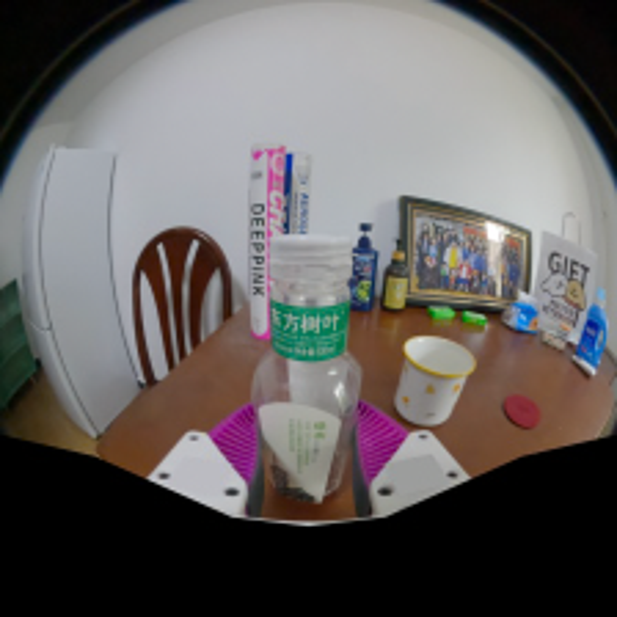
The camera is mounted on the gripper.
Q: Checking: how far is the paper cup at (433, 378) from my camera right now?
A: 22.9 cm.
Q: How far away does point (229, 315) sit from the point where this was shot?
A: 71.9 cm.
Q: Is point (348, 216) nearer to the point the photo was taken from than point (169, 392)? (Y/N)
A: N.
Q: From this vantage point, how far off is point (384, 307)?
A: 65.9 cm.
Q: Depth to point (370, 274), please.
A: 60.9 cm.
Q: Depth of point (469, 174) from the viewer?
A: 62.4 cm.
